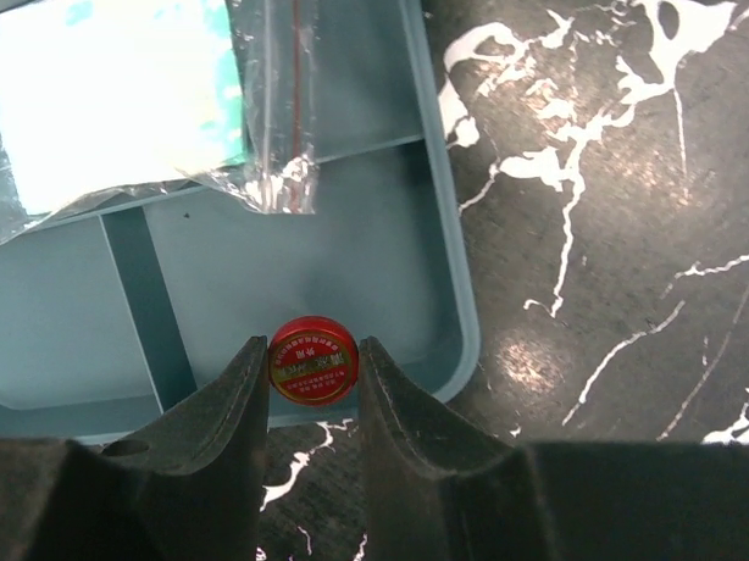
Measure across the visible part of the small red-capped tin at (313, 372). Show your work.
Actual size ≈ 2.5 cm
Edge pixels: (313, 316), (313, 405)
Size in pixels = 405 − 316 = 89 px
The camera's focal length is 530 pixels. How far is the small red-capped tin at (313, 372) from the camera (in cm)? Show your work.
Distance = focal length × actual size ÷ size in pixels = 530 × 2.5 ÷ 89 = 14.9 cm
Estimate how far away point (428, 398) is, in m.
0.10
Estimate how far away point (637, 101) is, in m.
0.15
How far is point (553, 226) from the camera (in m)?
0.16
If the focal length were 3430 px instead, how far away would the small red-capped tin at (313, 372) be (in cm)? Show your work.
Distance = focal length × actual size ÷ size in pixels = 3430 × 2.5 ÷ 89 = 96.3 cm
